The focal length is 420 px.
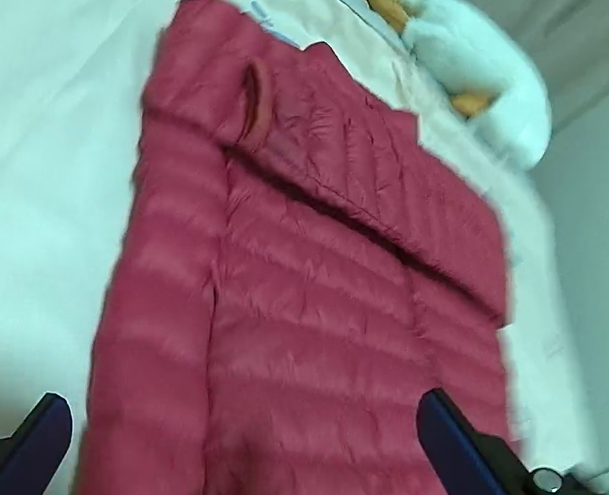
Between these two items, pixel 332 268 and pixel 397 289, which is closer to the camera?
pixel 332 268

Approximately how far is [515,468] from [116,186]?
0.734 feet

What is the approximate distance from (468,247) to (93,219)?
1.127 ft

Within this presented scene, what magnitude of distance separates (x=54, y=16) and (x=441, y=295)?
41.4cm

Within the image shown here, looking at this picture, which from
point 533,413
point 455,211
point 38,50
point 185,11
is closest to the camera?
point 38,50

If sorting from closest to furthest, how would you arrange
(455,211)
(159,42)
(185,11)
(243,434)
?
(243,434), (185,11), (159,42), (455,211)

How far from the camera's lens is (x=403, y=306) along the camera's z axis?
0.30 m

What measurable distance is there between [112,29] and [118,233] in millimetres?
214

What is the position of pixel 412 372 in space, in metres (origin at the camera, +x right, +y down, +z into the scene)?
(0.072, 0.080, 0.258)

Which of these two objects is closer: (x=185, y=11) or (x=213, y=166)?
(x=213, y=166)

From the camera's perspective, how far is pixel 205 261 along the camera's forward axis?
0.20 metres

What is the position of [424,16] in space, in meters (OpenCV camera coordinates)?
(0.272, -0.498, 0.775)

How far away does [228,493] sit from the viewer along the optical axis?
0.14 meters

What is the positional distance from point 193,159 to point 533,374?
555 mm

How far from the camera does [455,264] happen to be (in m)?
0.37

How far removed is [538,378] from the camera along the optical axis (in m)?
0.54

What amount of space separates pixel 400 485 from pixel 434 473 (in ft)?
0.09

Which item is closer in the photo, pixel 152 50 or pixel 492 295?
pixel 152 50

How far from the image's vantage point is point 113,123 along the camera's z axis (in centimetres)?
23.9

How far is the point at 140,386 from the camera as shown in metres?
0.15

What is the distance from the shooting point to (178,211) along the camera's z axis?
21.0 cm

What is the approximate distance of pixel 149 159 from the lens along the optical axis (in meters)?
0.22

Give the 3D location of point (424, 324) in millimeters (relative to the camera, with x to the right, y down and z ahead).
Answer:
(96, 60, 318)
